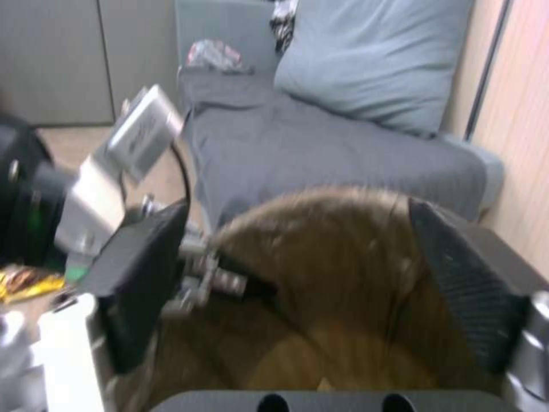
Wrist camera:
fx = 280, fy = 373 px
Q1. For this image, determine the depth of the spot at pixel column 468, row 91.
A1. 808 mm

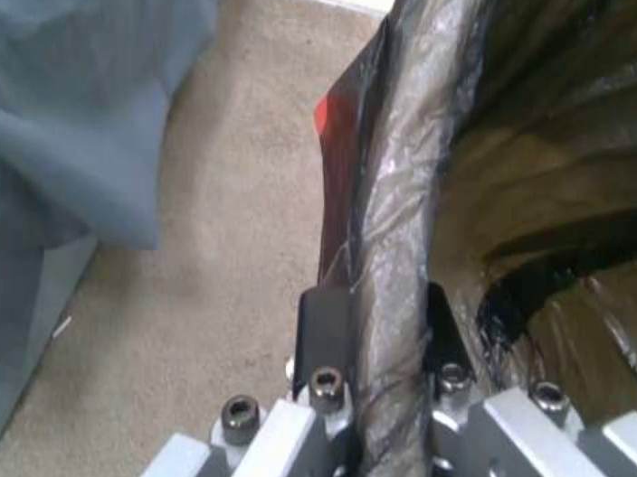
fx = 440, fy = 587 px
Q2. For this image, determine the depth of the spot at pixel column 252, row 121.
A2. 626 mm

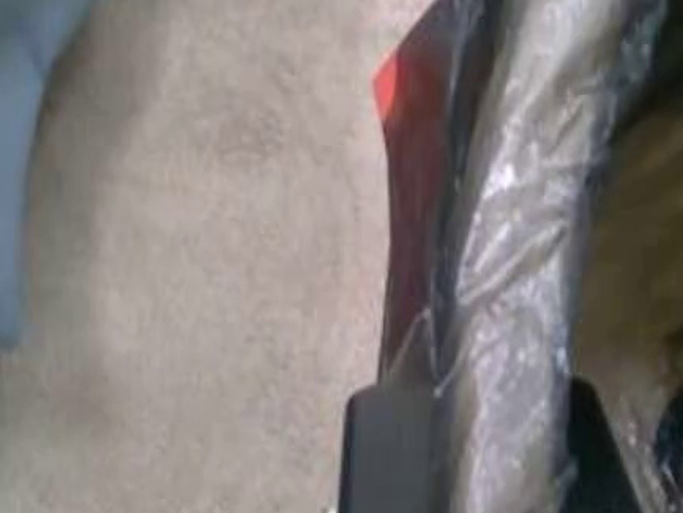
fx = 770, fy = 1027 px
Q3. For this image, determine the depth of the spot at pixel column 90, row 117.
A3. 613 mm

